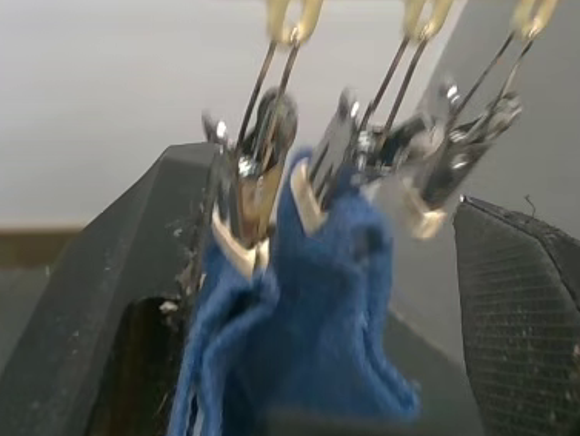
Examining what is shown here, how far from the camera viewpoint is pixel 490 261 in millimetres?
93

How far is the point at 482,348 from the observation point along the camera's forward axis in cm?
8.9

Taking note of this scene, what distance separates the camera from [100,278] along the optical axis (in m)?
0.068

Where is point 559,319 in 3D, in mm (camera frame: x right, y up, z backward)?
(33, -12, -74)

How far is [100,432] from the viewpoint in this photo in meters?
0.059

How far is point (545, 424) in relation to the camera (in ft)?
0.238

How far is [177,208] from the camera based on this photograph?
76 millimetres

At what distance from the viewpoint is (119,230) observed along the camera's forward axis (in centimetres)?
7.4

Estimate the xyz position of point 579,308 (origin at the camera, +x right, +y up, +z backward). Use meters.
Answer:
(0.034, -0.011, -0.072)

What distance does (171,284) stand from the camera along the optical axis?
6.6 cm

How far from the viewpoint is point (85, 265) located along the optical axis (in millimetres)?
69
